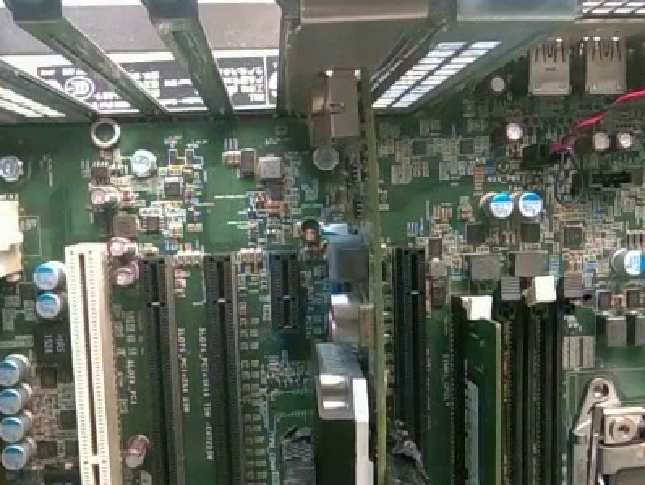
Q1. If you measured from the camera, would point (431, 94) or point (149, 396) be closer?
A1. point (431, 94)

Q2. From this vantage point, how far off is point (156, 403)?
A2. 20.7 centimetres

Q3. In this picture, how far from the camera is point (597, 132)?
A3. 20.6 centimetres

Q4. More than 38 centimetres between the camera and point (589, 111)?
A4. no

Q5. At what distance from the camera does point (392, 240) appear?
A5. 21.2 centimetres

